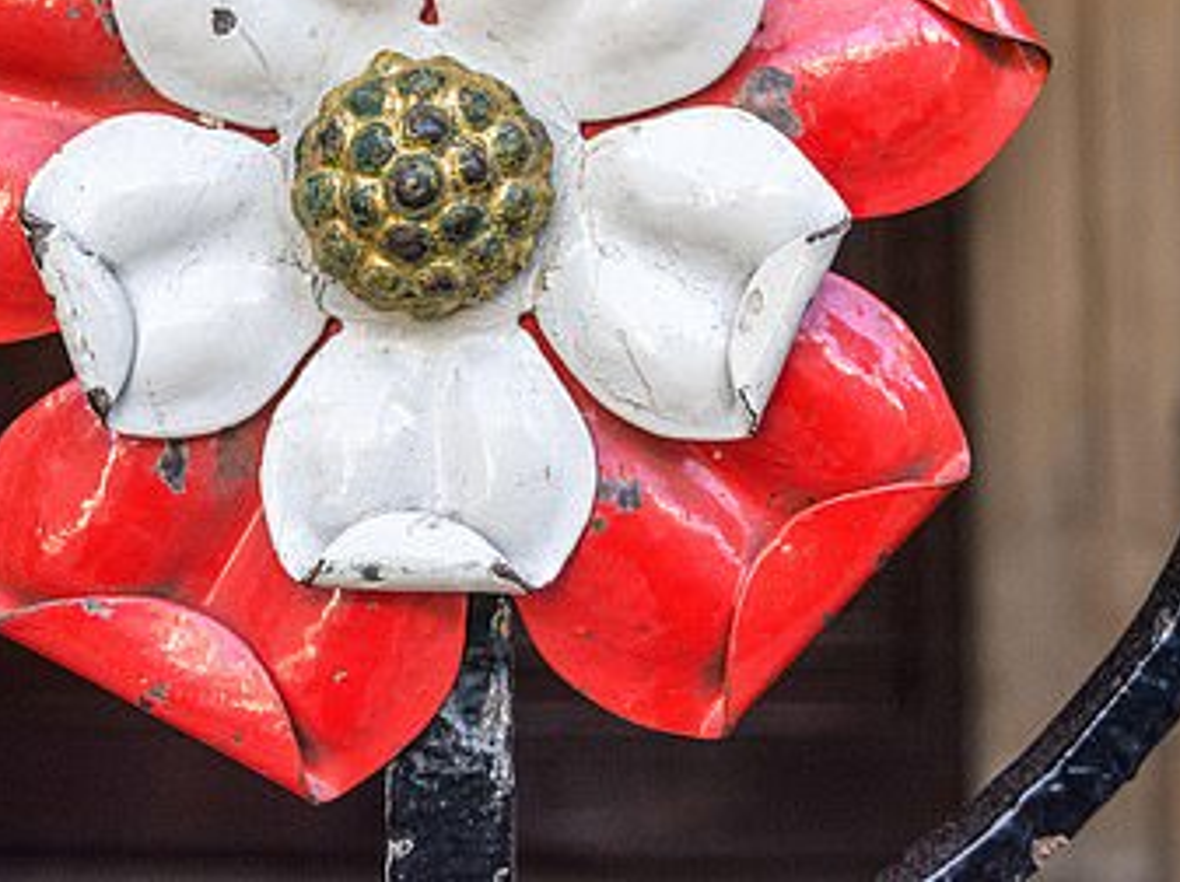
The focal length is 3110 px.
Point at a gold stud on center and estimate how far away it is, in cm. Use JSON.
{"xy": [421, 183], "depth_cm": 47.9}
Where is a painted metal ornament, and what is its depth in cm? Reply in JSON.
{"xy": [428, 190], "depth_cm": 47.9}
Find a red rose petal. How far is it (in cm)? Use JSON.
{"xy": [197, 600], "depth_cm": 50.7}
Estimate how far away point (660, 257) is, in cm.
50.0
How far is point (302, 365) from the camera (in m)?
0.509
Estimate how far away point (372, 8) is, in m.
0.500
